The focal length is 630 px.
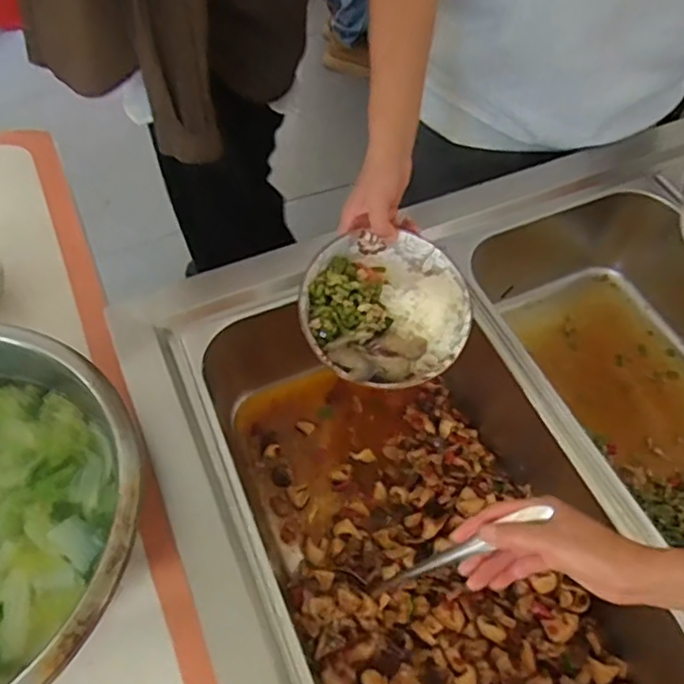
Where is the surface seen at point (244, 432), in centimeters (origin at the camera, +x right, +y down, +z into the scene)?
(-11.5, 10.6, 74.3)

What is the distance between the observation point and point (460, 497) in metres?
0.693

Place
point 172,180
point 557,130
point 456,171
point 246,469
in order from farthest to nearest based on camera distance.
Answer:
1. point 172,180
2. point 456,171
3. point 557,130
4. point 246,469

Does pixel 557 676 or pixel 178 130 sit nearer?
pixel 557 676

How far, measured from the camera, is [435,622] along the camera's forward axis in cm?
62.1

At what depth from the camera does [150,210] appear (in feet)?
6.714

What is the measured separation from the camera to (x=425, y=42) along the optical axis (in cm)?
65.7

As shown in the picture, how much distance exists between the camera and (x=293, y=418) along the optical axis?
76.3 centimetres

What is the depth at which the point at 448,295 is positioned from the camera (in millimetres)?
617

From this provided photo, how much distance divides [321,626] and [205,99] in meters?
0.629

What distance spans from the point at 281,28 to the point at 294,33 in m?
0.026

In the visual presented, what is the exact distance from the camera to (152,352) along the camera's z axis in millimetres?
642

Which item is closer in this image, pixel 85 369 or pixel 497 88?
pixel 85 369

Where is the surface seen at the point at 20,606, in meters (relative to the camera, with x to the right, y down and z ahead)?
(-0.260, 0.215, 0.512)

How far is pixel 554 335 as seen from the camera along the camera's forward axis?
84.1 centimetres

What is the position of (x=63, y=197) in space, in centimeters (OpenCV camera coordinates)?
(-37.3, -19.3, 84.6)

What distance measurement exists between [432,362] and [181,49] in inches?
19.21

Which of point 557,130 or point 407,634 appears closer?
point 407,634

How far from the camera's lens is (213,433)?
1.994 ft

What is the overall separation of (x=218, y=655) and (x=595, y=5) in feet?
2.375

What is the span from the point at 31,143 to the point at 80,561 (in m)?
0.618

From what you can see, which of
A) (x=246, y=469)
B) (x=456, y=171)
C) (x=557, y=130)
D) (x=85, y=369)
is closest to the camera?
(x=85, y=369)

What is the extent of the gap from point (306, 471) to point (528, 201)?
0.429 m
